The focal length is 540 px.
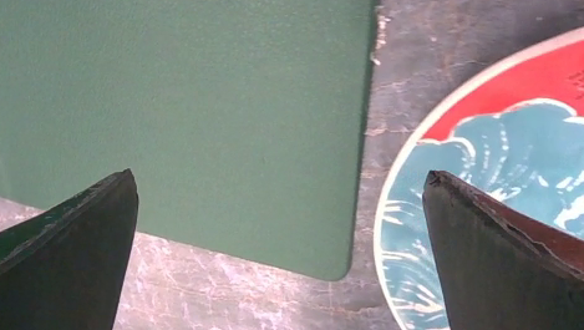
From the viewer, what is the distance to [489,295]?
104 millimetres

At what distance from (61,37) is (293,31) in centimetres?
12.5

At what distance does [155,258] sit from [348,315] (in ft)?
0.411

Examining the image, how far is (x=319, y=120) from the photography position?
0.808 ft

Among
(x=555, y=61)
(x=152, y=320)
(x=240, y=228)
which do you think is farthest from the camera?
(x=152, y=320)

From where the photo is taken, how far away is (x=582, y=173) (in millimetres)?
212

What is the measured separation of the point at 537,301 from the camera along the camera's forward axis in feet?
0.280

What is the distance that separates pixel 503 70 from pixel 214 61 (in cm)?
12.7

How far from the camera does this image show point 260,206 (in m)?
0.289

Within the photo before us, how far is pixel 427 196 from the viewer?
0.149m

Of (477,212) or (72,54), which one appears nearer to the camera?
(477,212)

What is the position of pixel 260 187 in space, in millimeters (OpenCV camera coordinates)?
(-16, 11, 281)

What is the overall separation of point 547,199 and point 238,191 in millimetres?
148

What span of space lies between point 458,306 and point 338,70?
0.129 m

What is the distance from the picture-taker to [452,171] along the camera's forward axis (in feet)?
0.726

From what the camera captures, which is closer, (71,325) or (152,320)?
(71,325)

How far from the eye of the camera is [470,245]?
11.5 cm

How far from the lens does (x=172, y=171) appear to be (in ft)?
0.970

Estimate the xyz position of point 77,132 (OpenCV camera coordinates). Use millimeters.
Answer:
(-122, -19, 303)

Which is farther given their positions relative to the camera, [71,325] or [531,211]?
[531,211]

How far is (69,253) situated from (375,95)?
0.158 meters

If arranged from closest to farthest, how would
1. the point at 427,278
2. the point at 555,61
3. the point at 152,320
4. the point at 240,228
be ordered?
1. the point at 555,61
2. the point at 427,278
3. the point at 240,228
4. the point at 152,320

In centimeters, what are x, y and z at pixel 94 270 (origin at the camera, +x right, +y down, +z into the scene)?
(-4.2, 2.2, 11.6)
